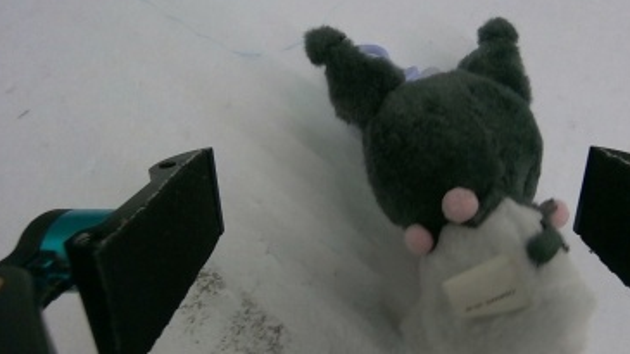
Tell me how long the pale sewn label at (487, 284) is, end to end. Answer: The actual length of the pale sewn label at (487, 284) is close to 0.02 meters.
